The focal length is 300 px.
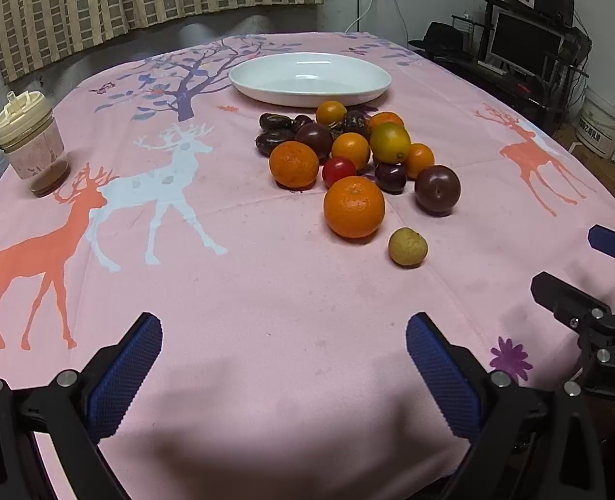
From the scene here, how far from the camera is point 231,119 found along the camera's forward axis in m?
0.342

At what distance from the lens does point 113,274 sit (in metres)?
0.188

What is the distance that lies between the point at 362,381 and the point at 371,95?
0.342 meters

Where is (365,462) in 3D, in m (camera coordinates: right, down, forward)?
(0.030, 0.103, 0.116)

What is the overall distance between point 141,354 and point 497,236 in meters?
0.261

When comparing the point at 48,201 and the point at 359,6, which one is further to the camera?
the point at 359,6

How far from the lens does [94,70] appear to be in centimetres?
82.6

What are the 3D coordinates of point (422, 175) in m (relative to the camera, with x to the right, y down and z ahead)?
(0.096, -0.060, 0.229)

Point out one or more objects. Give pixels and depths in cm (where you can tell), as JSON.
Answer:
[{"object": "dark plum", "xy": [437, 191], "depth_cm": 22.1}, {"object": "pink deer-print tablecloth", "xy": [190, 254], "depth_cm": 20.6}, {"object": "lidded jar", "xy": [31, 149]}, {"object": "small yellow-brown fruit", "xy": [408, 246], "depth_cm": 19.2}, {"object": "white oval plate", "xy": [310, 78], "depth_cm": 44.9}, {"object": "red tomato", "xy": [339, 170]}]

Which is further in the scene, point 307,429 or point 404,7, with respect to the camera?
point 404,7

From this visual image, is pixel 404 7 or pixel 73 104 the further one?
pixel 404 7

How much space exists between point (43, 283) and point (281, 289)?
203mm

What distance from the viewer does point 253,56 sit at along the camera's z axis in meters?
0.541

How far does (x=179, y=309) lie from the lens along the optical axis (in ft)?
0.573

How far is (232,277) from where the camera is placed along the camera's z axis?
0.193 m

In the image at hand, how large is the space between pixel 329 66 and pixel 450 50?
1.005m

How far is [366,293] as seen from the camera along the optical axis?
187 millimetres

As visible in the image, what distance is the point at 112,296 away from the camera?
0.577 feet
